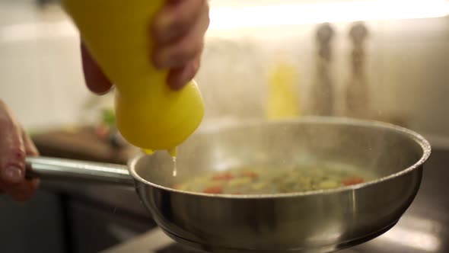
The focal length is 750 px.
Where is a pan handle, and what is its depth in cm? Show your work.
Position in the image: (78, 171)
Opposite edges: (27, 164), (132, 177)
Apparent size = √((132 - 27)² + (177 - 164)²) = 106 px
Physical size ≈ 9.2 cm
Depth = focal length × physical size / apparent size = 750 × 9.2 / 106 = 65.1 cm
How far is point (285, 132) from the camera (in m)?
0.735
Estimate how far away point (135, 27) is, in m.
0.469
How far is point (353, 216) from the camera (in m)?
0.537
